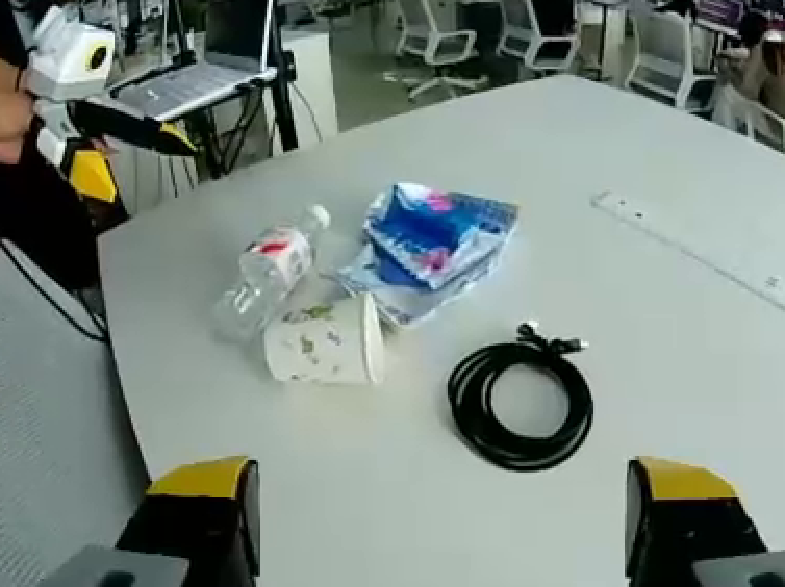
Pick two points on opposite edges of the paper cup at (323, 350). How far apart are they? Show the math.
True size ~ 6.0 cm
Edges: (323, 302), (323, 381)
Size in pixels = 381 - 302 = 79 px
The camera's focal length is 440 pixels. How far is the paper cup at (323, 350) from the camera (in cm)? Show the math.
Distance = focal length * true size / size in pixels = 440 * 6.0 / 79 = 33.4 cm
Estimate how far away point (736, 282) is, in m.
0.42
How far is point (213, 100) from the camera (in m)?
0.56
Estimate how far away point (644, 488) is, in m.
0.09
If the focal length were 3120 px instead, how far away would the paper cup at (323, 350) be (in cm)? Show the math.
Distance = focal length * true size / size in pixels = 3120 * 6.0 / 79 = 237.0 cm
